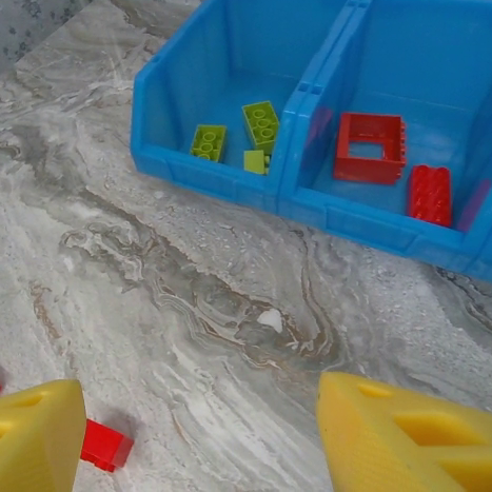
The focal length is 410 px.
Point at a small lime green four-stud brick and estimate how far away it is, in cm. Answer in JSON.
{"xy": [211, 136], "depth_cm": 44.0}
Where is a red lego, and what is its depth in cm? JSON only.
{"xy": [363, 129], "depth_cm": 42.2}
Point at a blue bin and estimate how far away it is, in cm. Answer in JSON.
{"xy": [255, 43], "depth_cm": 48.4}
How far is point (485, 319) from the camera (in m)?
0.318
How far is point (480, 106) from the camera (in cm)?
41.8
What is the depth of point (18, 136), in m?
0.524
